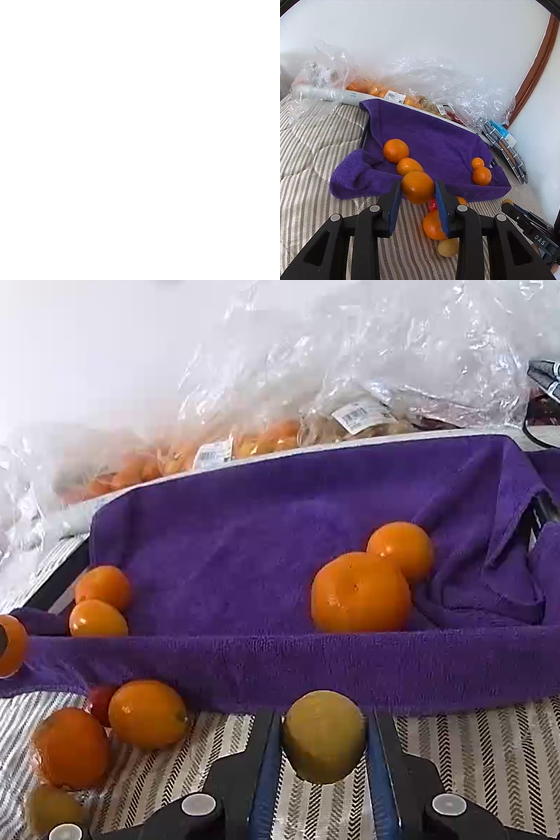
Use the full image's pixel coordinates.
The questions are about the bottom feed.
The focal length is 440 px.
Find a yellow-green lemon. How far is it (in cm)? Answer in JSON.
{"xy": [322, 736], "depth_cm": 10.7}
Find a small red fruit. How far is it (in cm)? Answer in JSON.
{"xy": [99, 698], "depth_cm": 19.0}
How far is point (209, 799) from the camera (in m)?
0.075
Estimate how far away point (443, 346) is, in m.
0.332
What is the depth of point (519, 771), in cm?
13.6
